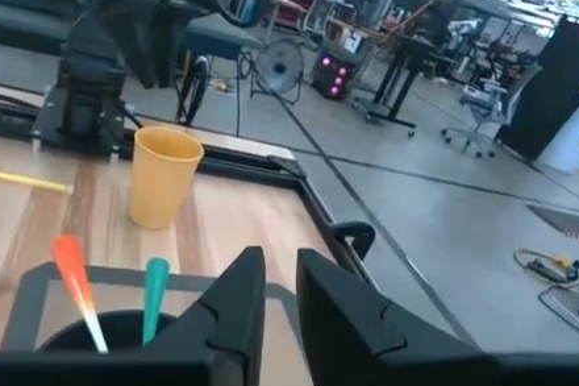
<question>Panning a tight window horizontally from the green utensil @ 158,266 toward the orange utensil @ 69,257: is that a pan to the left or right?</question>
<answer>Left</answer>
<question>In the camera image, which way should you move to go from the green utensil @ 158,266 toward the orange utensil @ 69,257, right or left?</question>
<answer>Left</answer>
<question>Counting pixel columns from the left edge, does the cup come before the middle column?</question>
<answer>Yes</answer>
<question>If a background remover erased everything farther away than the nearer of the green utensil @ 158,266 and the cup, would the green utensil @ 158,266 survive?</question>
<answer>Yes</answer>
<question>Trimming the image upward from its lower edge, which of the cup or the green utensil @ 158,266 is the last to be trimmed off?</question>
<answer>The cup</answer>
<question>If you stood opposite the camera facing the lens, which side is the cup on, left or right?</question>
<answer>Right</answer>
